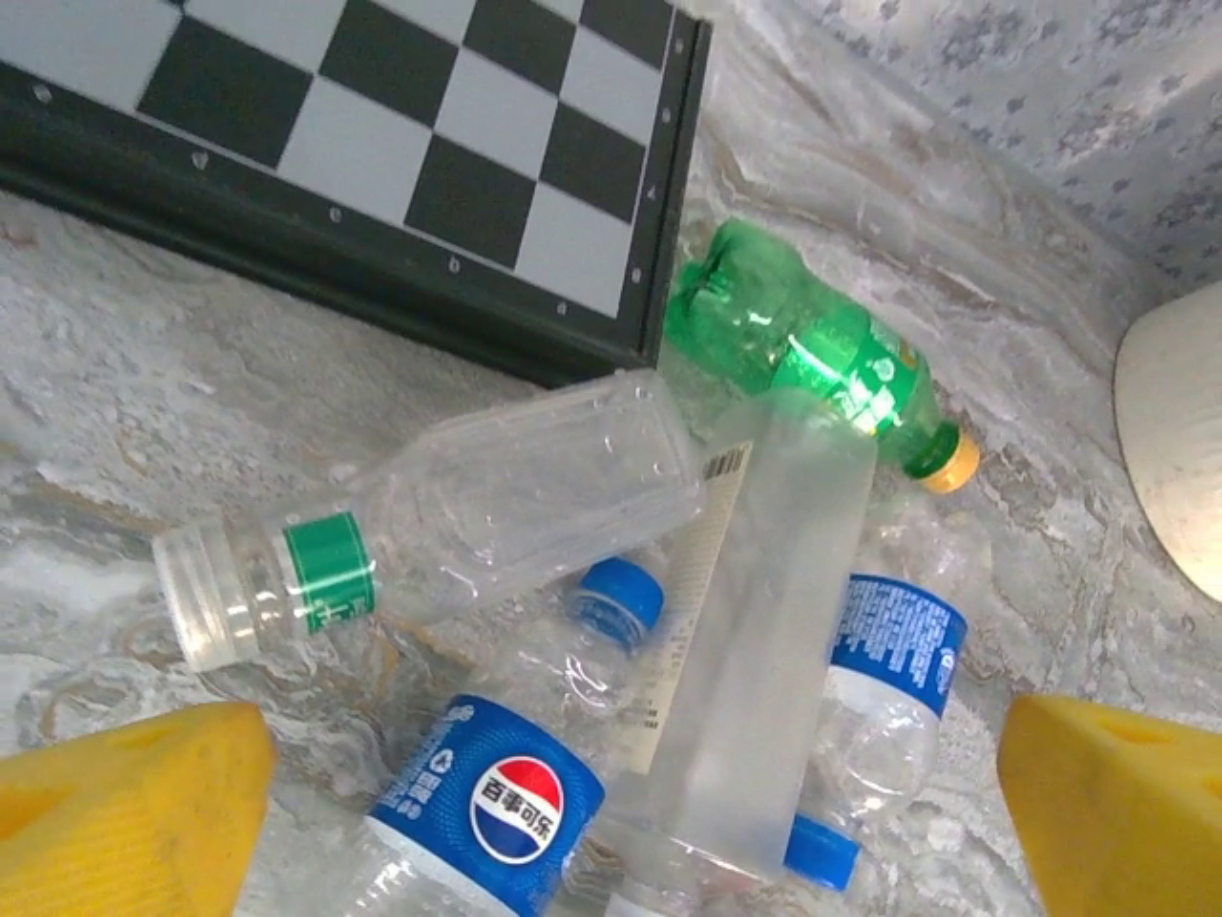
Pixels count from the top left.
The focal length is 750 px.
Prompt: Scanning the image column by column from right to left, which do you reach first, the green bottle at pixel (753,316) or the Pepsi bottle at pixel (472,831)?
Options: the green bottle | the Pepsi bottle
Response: the green bottle

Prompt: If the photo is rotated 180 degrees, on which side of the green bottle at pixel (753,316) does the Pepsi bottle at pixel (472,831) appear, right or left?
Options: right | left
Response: right

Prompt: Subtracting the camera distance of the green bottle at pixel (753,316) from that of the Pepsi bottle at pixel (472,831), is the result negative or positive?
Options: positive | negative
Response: negative

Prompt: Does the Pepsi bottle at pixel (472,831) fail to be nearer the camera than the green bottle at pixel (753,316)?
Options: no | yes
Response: no

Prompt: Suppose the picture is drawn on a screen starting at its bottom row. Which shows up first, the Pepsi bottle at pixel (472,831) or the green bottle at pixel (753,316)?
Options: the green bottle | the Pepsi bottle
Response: the Pepsi bottle

